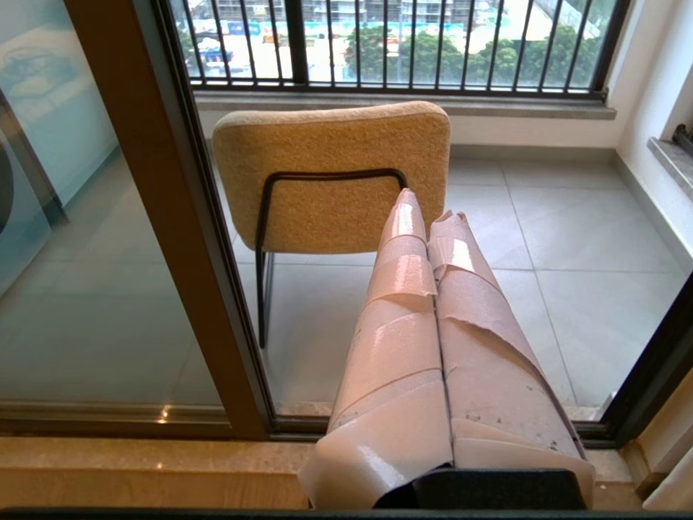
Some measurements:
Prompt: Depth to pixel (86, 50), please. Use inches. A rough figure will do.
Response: around 23 in

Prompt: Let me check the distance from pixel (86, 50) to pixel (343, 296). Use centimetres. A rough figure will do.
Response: around 117 cm

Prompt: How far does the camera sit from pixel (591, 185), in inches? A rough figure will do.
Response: around 84 in

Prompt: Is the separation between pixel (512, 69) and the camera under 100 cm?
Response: no

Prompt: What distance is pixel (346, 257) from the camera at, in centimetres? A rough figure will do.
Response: around 181 cm

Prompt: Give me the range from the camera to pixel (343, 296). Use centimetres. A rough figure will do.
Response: around 165 cm

